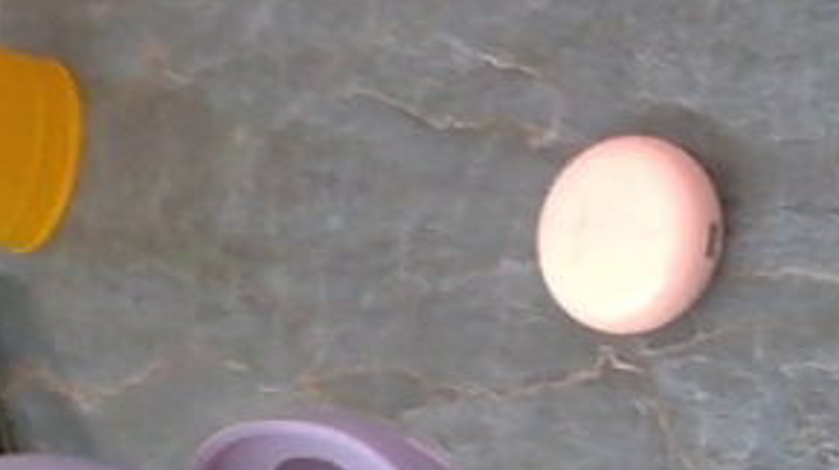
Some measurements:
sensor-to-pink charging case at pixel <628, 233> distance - 274 mm
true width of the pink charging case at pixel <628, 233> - 48 mm
